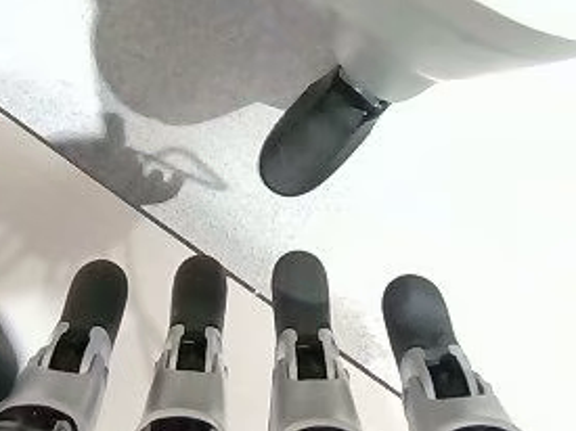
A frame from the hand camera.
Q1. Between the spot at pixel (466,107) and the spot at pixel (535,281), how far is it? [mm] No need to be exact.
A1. It comes to 162 millimeters.

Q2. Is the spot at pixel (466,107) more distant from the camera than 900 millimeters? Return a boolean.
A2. False

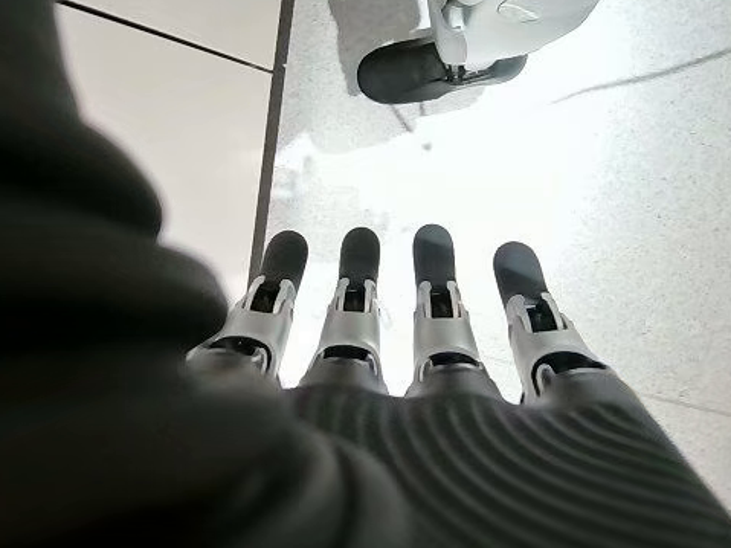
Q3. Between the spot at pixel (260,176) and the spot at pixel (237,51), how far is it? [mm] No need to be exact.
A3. It comes to 131 millimeters.

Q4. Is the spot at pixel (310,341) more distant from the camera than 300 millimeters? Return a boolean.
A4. True

